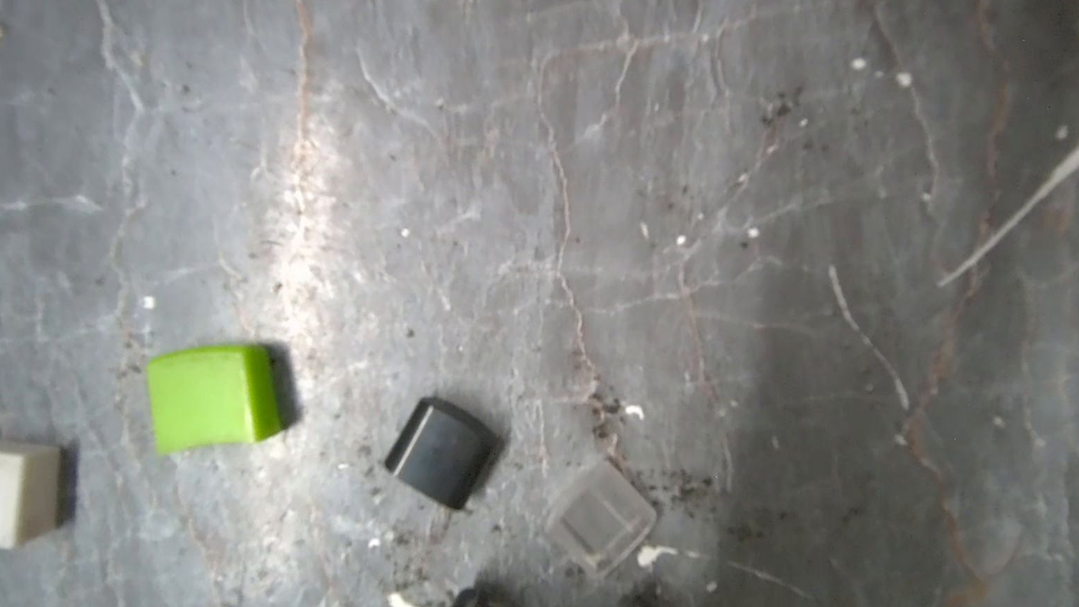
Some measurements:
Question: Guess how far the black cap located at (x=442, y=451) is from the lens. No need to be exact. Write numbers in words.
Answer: Nine centimetres

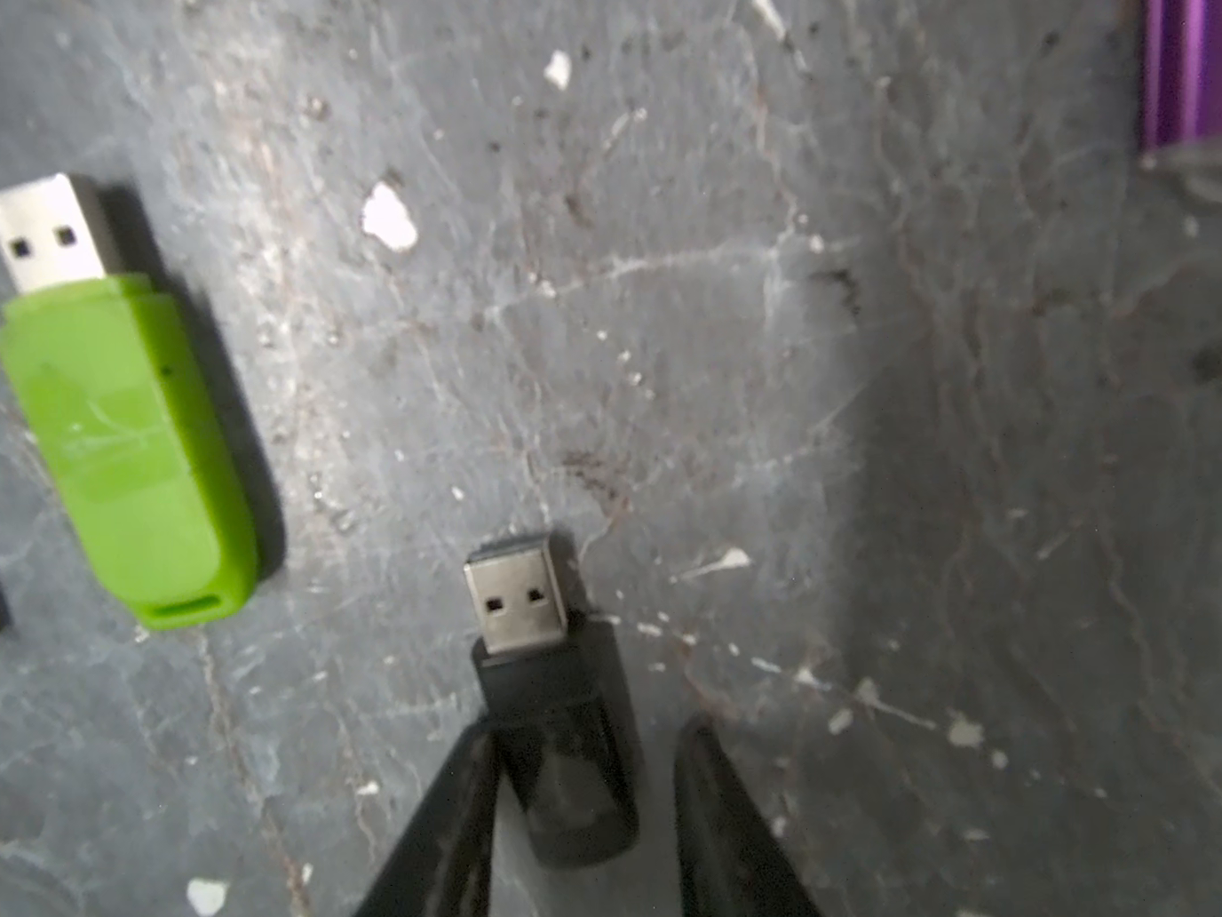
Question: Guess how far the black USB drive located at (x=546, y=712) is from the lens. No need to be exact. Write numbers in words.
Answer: Nine centimetres

